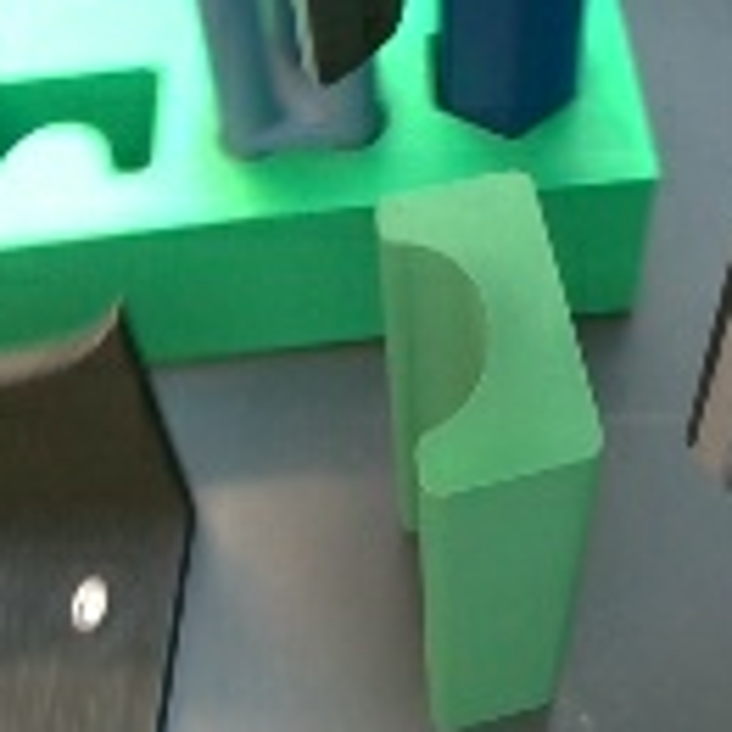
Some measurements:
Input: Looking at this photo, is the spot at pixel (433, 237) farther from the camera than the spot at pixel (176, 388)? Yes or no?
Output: no
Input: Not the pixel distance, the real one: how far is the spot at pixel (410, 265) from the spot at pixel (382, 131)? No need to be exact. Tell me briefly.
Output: They're about 9 centimeters apart.
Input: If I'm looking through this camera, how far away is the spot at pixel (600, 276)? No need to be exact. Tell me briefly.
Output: About 29 centimeters from the camera.
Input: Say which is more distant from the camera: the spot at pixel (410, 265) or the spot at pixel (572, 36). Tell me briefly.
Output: The spot at pixel (572, 36) sits farther back.
